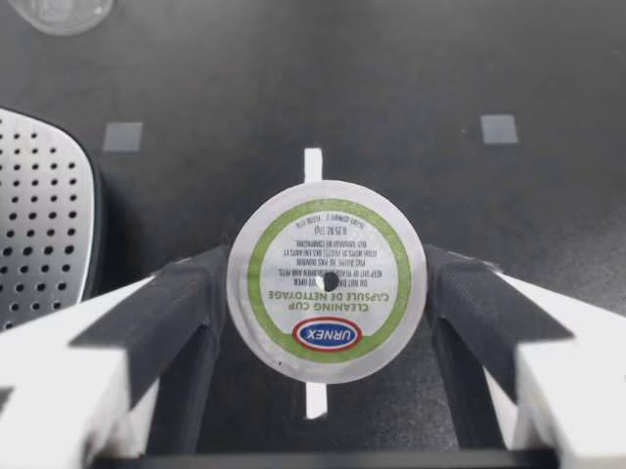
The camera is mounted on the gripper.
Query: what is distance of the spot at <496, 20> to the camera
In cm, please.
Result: 37.6 centimetres or so.
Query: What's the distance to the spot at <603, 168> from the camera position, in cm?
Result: Estimated at 33.7 centimetres.
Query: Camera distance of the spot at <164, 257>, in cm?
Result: Roughly 31.9 centimetres.
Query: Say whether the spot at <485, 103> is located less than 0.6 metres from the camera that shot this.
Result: yes
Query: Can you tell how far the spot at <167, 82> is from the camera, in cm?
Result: Close to 36.1 centimetres.
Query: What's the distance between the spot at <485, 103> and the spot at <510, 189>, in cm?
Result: Close to 5.5 centimetres.
